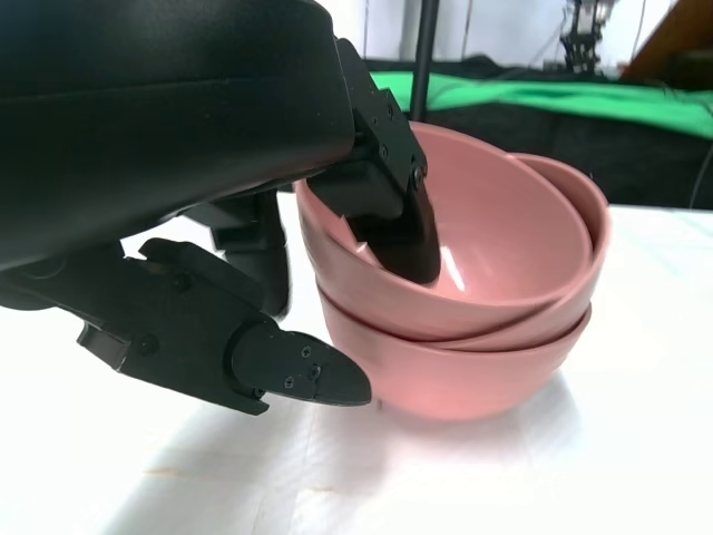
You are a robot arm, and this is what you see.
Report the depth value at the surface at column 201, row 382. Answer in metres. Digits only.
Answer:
0.097
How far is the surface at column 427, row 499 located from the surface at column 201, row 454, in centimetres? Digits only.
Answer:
9.0
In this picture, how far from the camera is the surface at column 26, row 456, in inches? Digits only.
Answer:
6.6
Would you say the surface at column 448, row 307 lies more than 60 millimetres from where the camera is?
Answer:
yes
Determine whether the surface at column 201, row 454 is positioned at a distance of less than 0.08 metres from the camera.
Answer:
no
